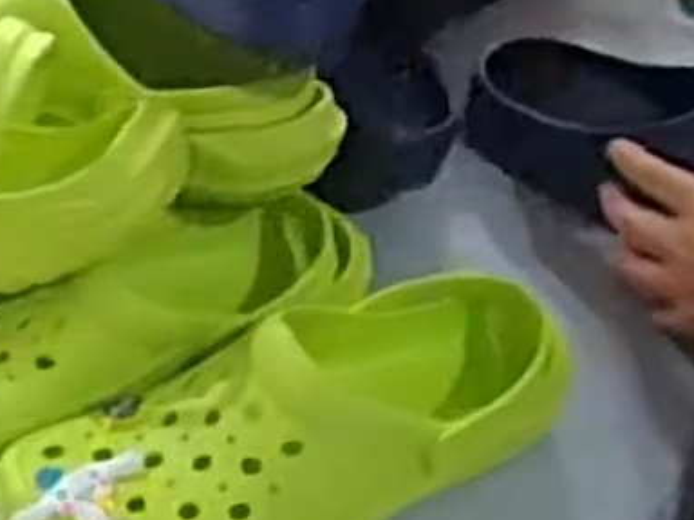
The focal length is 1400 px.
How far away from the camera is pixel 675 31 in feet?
2.847

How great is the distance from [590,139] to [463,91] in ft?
0.321

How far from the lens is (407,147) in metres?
0.781

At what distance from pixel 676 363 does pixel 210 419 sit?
0.241 m

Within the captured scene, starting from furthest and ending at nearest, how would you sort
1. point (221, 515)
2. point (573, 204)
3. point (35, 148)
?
1. point (573, 204)
2. point (35, 148)
3. point (221, 515)

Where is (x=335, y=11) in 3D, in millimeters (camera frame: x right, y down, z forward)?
(-6, -117, 661)

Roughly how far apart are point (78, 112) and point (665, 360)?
1.048ft

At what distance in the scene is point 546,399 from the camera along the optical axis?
2.186ft

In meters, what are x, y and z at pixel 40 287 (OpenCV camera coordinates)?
(-0.143, 0.013, 0.650)

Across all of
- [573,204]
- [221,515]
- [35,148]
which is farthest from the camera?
[573,204]

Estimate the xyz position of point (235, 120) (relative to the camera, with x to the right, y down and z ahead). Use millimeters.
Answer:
(-54, -68, 681)

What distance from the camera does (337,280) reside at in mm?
706

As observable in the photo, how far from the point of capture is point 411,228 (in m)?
0.834

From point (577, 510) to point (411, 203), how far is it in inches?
9.24

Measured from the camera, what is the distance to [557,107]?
0.783 metres

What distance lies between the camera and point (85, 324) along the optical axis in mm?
649

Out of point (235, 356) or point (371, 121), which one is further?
point (371, 121)

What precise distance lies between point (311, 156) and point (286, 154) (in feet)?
0.055

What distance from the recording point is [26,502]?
0.600 m

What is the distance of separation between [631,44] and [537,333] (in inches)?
10.87

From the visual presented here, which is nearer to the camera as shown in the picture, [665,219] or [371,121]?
[665,219]

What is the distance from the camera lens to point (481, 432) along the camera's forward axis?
64.3 centimetres
